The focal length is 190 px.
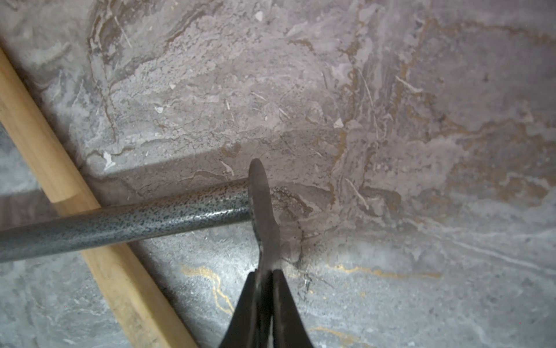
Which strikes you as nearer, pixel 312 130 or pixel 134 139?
pixel 312 130

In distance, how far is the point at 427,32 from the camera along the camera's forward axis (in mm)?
115

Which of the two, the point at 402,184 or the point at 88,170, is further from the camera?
the point at 88,170

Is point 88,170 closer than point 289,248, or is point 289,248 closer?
point 289,248

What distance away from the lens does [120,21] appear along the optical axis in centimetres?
15.1

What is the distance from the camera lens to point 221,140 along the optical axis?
141 millimetres

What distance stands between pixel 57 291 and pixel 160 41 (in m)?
0.224

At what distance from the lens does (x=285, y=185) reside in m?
0.134

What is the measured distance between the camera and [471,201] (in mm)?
114

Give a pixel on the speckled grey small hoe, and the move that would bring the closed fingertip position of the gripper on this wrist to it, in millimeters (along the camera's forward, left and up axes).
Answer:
[144, 218], offset (5, 64, 28)

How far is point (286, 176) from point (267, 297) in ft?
0.239

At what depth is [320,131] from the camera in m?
0.128

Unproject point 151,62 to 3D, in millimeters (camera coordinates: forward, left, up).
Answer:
(148, 87, 77)

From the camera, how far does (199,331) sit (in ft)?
0.496

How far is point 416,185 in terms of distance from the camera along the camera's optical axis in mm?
119

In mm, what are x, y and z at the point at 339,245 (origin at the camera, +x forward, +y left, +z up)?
(129, -48, -46)

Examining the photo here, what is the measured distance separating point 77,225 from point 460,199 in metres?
0.228
